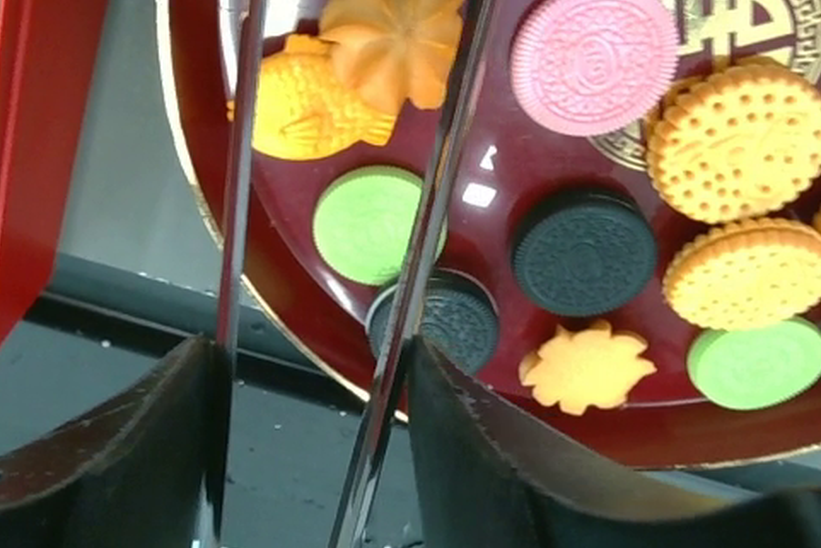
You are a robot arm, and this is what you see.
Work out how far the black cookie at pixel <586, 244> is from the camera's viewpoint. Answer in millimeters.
215
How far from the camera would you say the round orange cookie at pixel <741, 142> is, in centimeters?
19.2
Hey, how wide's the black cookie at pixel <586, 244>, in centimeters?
4.4
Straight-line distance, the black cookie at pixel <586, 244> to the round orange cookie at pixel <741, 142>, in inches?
2.1
